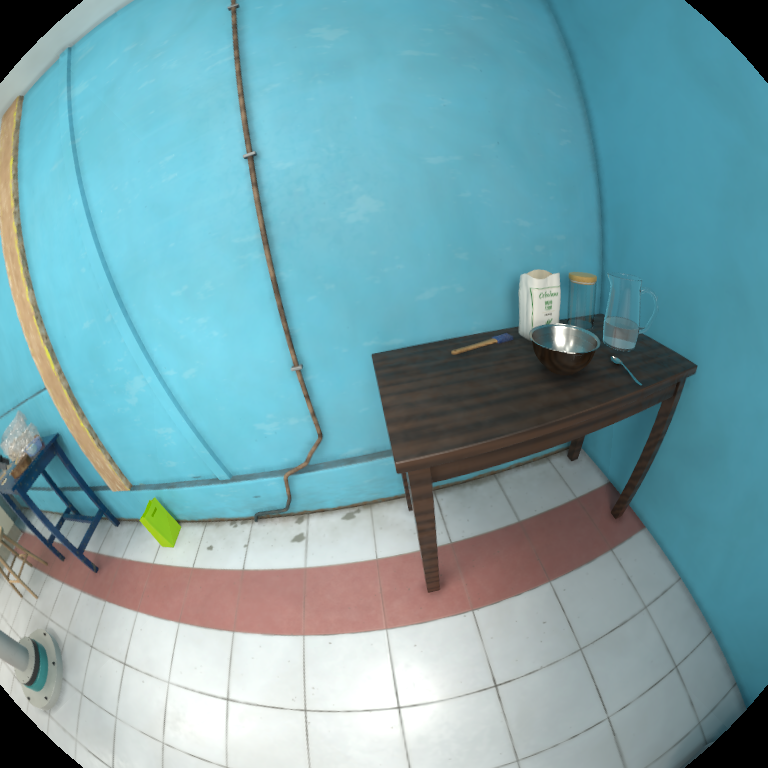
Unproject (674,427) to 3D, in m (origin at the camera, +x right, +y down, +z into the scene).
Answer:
(1.013, 0.152, 0.658)

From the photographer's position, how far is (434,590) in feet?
2.787

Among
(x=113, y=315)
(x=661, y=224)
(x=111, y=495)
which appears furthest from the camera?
(x=111, y=495)

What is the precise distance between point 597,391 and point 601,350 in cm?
23.8

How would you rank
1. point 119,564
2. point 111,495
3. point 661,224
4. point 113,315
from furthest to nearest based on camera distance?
point 111,495 > point 119,564 > point 113,315 > point 661,224

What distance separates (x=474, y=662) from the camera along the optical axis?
1.944ft

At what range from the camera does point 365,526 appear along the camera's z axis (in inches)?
45.90

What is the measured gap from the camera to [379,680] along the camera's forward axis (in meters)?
0.587

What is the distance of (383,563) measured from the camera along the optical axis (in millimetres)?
995

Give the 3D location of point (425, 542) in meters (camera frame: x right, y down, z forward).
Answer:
(0.104, 0.398, 0.660)

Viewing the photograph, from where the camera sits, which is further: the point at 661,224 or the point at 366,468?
the point at 366,468

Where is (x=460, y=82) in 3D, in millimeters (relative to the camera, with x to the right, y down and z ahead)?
(239, -943, 547)

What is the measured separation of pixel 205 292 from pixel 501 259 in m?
0.967

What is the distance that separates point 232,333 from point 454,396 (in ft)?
2.361

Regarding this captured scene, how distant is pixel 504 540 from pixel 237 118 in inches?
68.03

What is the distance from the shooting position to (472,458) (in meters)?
0.544

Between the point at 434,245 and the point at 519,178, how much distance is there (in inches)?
15.44

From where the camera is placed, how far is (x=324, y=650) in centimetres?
69.5

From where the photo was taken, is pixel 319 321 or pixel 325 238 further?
pixel 319 321

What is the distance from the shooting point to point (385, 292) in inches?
34.38

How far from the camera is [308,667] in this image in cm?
63.5

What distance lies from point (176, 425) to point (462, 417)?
1.087 m

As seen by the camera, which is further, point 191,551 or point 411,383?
point 191,551
